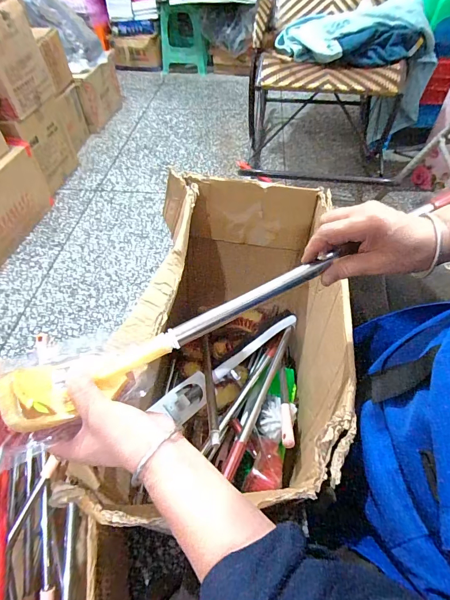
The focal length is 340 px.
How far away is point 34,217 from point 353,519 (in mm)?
1426

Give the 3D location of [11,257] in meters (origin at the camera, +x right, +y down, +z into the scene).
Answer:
(-0.772, -0.153, 1.219)

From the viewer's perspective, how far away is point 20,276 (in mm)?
1165

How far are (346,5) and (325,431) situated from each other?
183.7cm

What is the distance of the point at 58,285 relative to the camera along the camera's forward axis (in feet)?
3.73

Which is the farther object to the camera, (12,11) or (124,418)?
(12,11)

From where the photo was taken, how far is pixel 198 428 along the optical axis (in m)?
0.73

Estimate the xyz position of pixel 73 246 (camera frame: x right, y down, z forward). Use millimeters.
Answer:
(-566, -201, 1257)

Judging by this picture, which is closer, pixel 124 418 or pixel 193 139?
pixel 124 418

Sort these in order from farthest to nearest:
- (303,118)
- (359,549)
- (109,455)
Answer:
1. (303,118)
2. (359,549)
3. (109,455)

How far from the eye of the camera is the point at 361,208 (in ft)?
1.05

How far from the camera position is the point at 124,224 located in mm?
1338

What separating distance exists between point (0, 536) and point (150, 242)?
0.94 m

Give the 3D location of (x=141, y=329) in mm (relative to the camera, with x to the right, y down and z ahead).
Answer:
(-112, 40, 455)

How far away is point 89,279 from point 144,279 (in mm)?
188

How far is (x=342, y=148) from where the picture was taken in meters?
1.71

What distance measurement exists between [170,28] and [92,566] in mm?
2742

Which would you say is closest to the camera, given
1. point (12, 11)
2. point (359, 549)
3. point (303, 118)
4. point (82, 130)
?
point (359, 549)

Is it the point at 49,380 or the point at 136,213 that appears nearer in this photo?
the point at 49,380

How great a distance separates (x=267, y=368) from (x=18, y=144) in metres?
1.24

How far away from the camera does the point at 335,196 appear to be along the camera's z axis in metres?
1.42

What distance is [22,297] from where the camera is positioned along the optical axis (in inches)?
43.64

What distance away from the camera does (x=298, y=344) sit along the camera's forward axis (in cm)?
81.4
